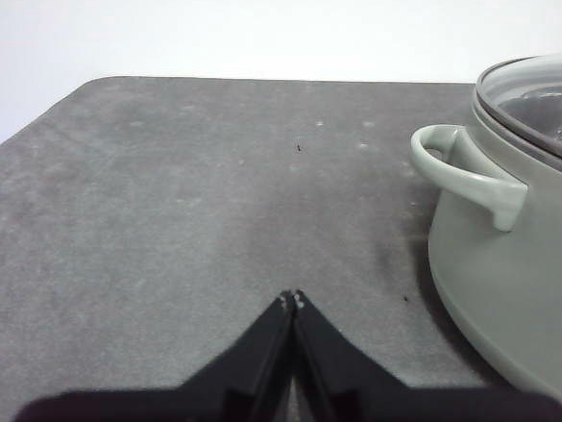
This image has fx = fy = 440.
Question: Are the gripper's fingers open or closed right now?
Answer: The gripper looks closed, with its fingertips together.

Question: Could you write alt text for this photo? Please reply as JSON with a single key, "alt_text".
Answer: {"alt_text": "A dark gripper in front of a grey tabletop, with a pale grey-green lidded pot partly visible on the right."}

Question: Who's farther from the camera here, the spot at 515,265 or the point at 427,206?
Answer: point at 427,206

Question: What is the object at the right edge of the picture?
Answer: A pale grey-green pot with a lid

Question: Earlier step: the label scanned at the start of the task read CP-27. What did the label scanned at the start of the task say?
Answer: CP-27

